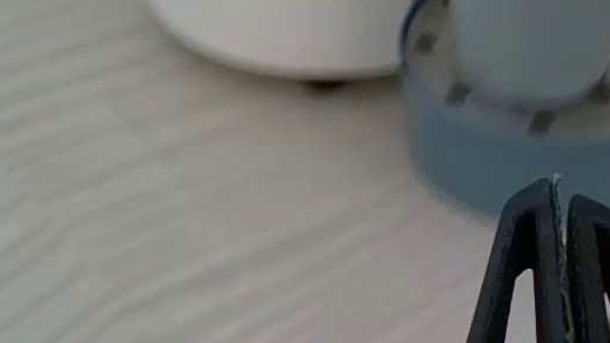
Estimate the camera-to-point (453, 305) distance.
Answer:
10.7 inches
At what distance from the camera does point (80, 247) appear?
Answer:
12.5 inches
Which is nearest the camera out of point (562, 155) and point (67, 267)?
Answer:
point (562, 155)
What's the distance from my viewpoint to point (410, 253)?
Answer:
11.5 inches
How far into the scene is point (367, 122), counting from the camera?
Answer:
13.7 inches
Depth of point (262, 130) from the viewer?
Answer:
13.9 inches
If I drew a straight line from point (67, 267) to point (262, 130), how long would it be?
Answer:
3.8 inches
